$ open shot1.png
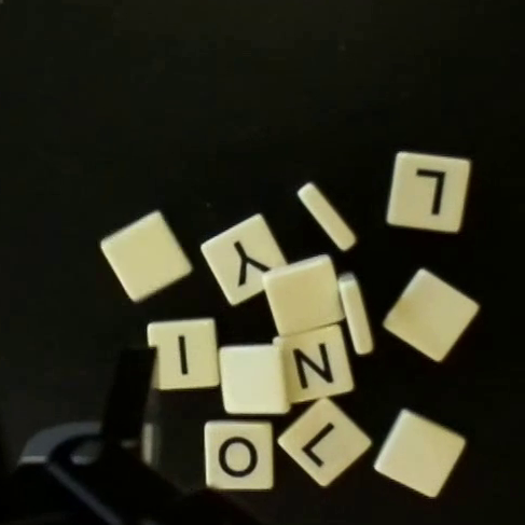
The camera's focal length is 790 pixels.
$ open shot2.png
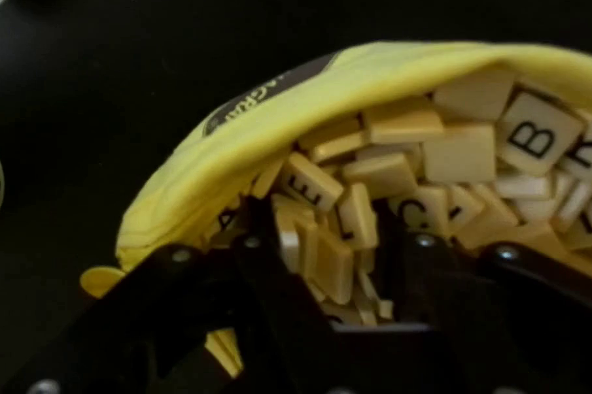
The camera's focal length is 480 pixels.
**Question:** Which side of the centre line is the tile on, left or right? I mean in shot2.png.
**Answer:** Right

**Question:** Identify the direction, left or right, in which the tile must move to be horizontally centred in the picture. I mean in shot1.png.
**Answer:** Left

